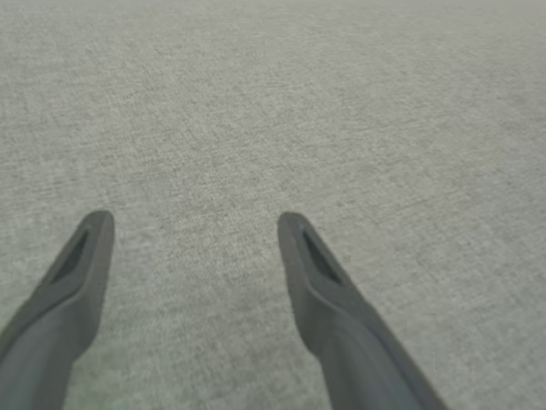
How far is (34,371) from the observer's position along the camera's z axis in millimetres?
64

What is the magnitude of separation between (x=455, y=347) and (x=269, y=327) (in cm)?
5.2

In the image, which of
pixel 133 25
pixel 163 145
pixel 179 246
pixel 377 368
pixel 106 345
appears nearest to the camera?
pixel 377 368

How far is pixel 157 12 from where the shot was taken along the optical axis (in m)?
0.234

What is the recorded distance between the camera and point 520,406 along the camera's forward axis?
0.394 feet

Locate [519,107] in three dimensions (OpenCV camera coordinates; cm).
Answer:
(11.9, -4.8, 22.6)

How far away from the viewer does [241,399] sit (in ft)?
0.333

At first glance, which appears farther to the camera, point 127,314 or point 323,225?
point 323,225

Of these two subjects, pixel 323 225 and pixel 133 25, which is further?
pixel 133 25

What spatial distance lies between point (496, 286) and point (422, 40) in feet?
0.551

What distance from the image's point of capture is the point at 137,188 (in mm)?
138

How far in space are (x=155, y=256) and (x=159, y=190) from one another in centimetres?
2.7

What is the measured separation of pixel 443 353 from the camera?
4.88 inches

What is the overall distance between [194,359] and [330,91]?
0.141 metres

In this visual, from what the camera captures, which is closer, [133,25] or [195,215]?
[195,215]

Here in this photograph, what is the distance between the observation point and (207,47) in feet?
0.695

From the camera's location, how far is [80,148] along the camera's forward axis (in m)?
0.146

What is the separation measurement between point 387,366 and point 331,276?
0.86 inches

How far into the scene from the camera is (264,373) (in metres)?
0.107

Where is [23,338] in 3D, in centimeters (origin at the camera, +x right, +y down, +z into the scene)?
(-4.1, 2.2, 6.6)

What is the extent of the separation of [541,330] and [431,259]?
0.036m

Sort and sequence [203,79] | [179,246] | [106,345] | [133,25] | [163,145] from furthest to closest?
[133,25], [203,79], [163,145], [179,246], [106,345]

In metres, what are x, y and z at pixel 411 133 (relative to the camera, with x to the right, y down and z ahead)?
(0.058, -0.031, 0.192)
